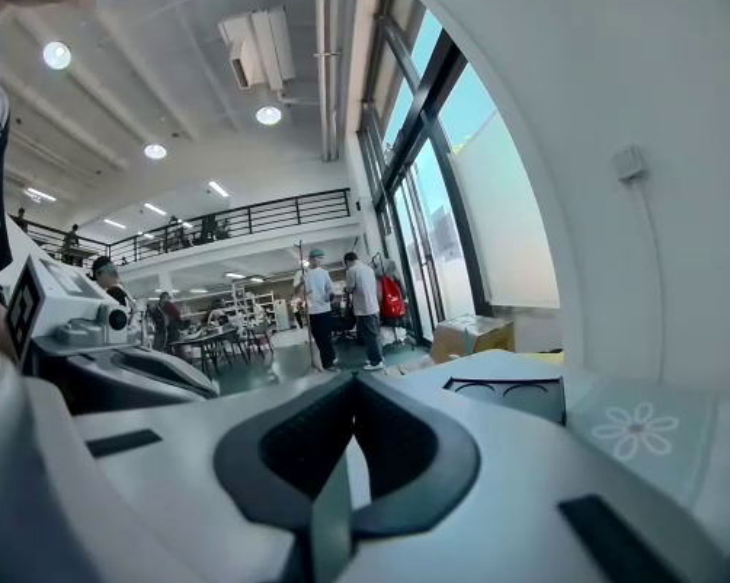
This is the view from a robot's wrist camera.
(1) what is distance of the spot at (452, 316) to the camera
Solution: about 7.4 feet
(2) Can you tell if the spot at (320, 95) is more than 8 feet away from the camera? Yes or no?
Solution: yes
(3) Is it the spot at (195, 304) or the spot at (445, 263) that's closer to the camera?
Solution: the spot at (445, 263)
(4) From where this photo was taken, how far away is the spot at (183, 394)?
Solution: about 0.3 feet
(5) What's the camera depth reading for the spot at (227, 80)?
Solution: about 8.8 feet
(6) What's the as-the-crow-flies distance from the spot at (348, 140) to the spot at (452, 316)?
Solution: about 14.5 feet
